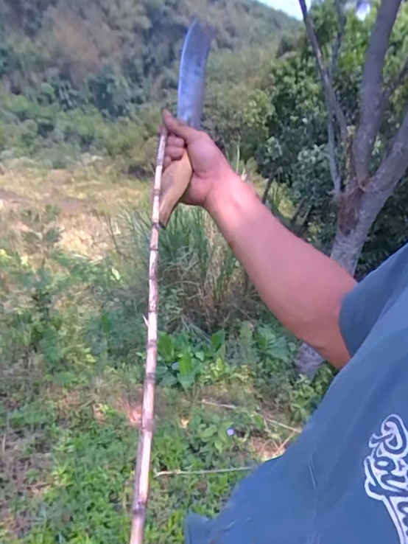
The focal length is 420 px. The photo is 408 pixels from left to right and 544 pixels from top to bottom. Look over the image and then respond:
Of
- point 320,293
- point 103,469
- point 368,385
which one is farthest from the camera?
point 103,469

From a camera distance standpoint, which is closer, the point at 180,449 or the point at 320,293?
the point at 320,293

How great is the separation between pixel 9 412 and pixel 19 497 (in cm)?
83.4

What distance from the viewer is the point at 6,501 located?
1.48 metres

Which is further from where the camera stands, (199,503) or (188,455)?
(188,455)

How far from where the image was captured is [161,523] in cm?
140.5

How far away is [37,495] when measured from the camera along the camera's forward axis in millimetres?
1499

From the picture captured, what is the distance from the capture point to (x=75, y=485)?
5.027ft

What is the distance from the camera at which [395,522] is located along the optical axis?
0.555ft

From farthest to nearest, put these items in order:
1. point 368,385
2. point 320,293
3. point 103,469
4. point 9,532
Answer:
point 103,469
point 9,532
point 320,293
point 368,385

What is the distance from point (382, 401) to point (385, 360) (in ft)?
0.08

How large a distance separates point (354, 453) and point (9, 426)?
2197mm

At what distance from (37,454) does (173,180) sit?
5.400 feet

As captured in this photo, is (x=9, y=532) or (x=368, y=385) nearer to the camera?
(x=368, y=385)

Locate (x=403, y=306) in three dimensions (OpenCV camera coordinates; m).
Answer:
(0.121, 0.021, 0.259)

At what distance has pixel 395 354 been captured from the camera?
0.715 ft

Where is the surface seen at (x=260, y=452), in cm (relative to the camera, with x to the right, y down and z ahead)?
(24.9, 79.6, 187.6)

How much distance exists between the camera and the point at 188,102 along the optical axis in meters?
0.61

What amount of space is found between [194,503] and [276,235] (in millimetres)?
1266

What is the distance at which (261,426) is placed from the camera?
2.12 m

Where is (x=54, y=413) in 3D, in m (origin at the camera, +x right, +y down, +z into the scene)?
(-0.895, 0.847, 2.534)

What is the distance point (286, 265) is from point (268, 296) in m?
0.05

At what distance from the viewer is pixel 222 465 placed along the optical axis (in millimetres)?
1690
